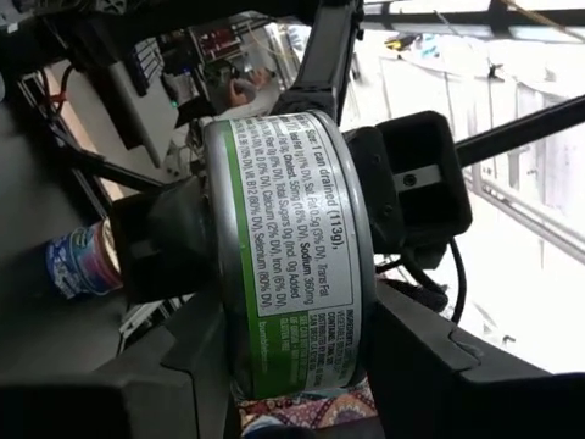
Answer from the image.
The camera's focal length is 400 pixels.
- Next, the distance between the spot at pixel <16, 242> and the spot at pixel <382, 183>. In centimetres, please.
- Around 38.0 centimetres, point to point.
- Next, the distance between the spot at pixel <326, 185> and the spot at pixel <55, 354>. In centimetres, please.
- Around 40.4 centimetres, point to point.
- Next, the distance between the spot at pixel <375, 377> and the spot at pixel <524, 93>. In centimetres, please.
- Around 325.6 centimetres, point to point.
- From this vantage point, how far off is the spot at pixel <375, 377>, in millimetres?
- Looks like 88 millimetres.
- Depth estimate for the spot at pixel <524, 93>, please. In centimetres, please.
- About 280.5 centimetres.
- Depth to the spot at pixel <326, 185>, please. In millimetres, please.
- About 92 millimetres.
